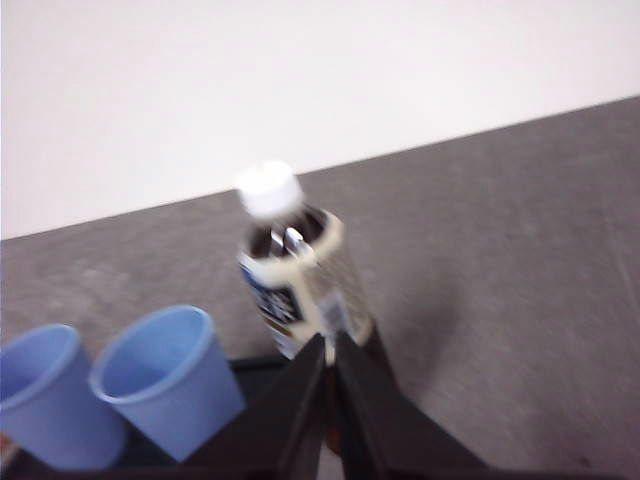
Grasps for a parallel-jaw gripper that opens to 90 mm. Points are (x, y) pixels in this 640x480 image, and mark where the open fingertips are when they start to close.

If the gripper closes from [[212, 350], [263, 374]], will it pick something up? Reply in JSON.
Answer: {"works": false, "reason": "finger_hits_object"}

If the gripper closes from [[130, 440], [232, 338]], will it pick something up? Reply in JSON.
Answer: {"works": true}

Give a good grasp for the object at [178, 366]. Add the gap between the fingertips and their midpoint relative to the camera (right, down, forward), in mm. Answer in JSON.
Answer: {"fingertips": [[125, 436], [225, 335]], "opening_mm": 90, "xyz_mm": [-102, 99, 312]}

